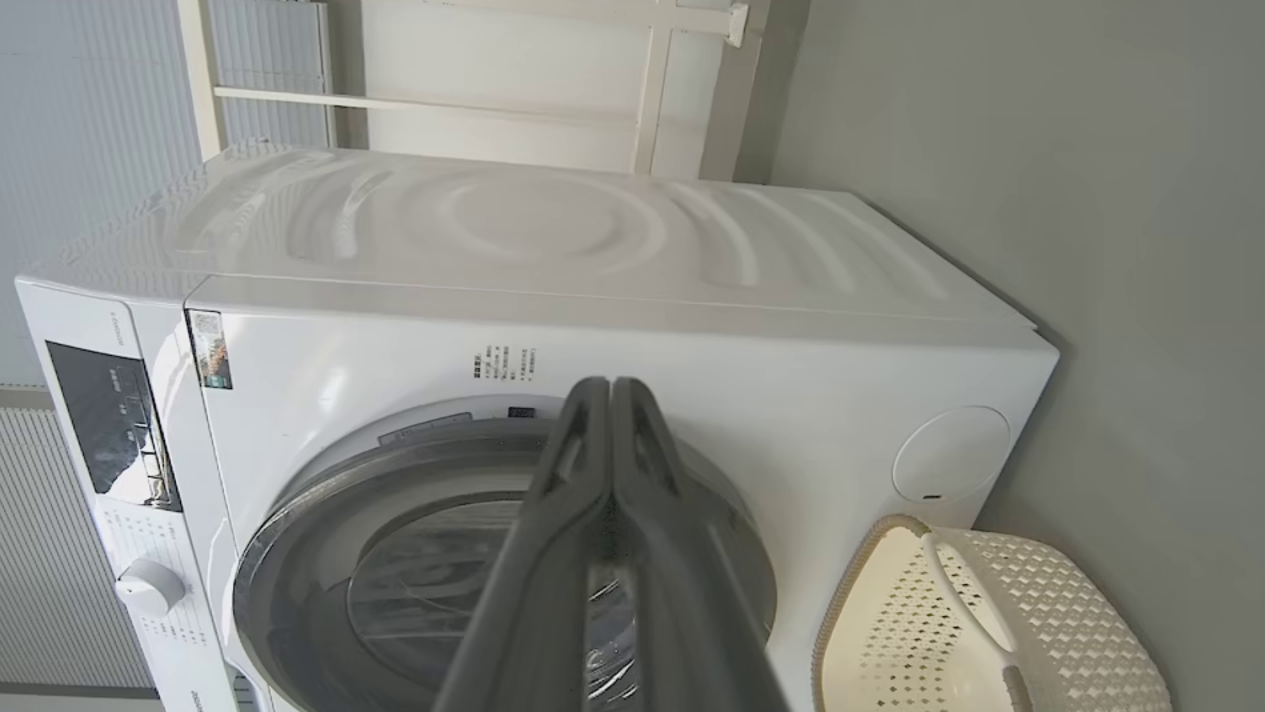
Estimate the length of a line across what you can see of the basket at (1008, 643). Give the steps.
True size ≈ 27.0 cm
Edge pixels: (817, 643), (1139, 643)
Size in the image = 1139 - 817 = 322 px
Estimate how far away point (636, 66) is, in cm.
114.5
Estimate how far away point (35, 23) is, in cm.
115.0
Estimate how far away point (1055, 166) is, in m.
0.549
